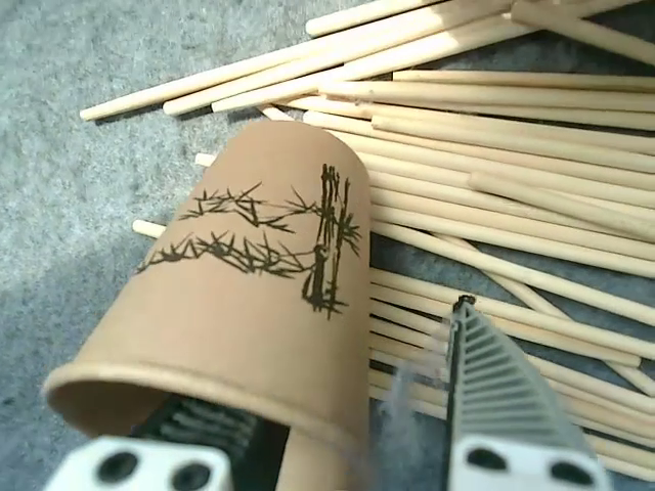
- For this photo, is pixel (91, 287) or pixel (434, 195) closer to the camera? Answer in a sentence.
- Of the two, pixel (91, 287) and pixel (434, 195), the one nearest the camera is pixel (434, 195).
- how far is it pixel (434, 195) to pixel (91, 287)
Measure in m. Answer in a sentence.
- Measured point to point, pixel (434, 195) and pixel (91, 287) are 0.15 m apart.
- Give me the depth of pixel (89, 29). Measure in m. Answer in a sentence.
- From the viewpoint of this photo, pixel (89, 29) is 0.18 m away.
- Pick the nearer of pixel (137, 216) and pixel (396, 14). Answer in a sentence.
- Looking at pixel (137, 216) and pixel (396, 14), the camera sits closer to pixel (396, 14).
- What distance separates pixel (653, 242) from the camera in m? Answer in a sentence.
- The distance from the camera to pixel (653, 242) is 0.16 m.
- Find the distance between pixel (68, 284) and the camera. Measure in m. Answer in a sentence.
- Pixel (68, 284) has a depth from the camera of 0.20 m.
